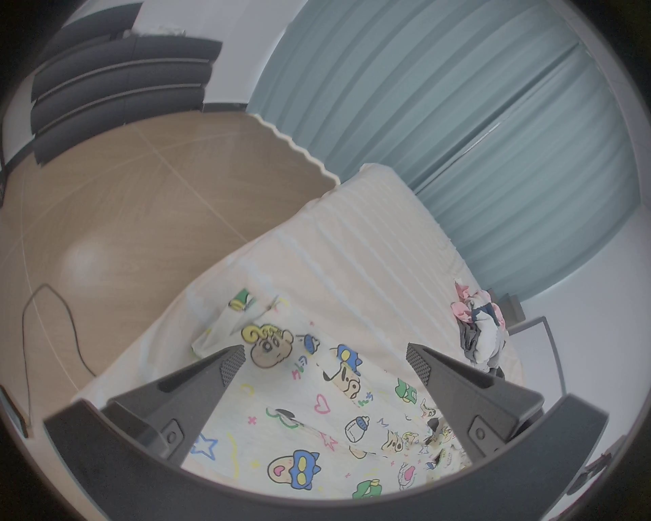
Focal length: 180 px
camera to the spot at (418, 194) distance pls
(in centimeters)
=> The distance between the lens and the spot at (418, 194) is 120.2 cm.
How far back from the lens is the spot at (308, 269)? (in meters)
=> The spot at (308, 269) lies at roughly 0.255 m from the camera.
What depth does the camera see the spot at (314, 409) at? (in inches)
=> The camera is separated from the spot at (314, 409) by 5.4 in.
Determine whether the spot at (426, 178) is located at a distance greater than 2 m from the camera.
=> No.
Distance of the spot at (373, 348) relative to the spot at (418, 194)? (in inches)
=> The 3D distance between the spot at (418, 194) and the spot at (373, 348) comes to 51.9 in.
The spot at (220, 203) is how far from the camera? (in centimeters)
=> The estimated depth of the spot at (220, 203) from the camera is 70.8 cm.
